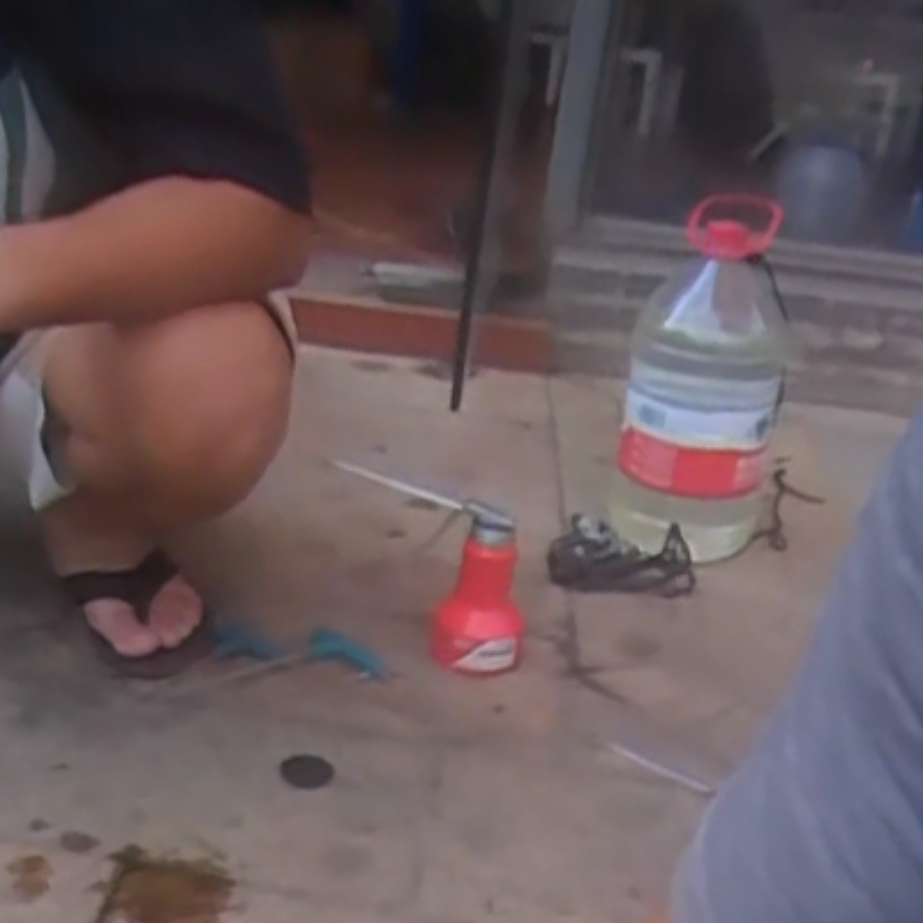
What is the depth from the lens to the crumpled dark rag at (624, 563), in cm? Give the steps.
Edges: (546, 554), (693, 563)
Real size across the view ≈ 14.7 cm
Apparent size = sqrt((693 - 546)^2 + (563 - 554)^2) = 147 px
Focal length ≈ 1300 px
Depth = focal length * real size / apparent size = 1300 * 14.7 / 147 = 130.0 cm
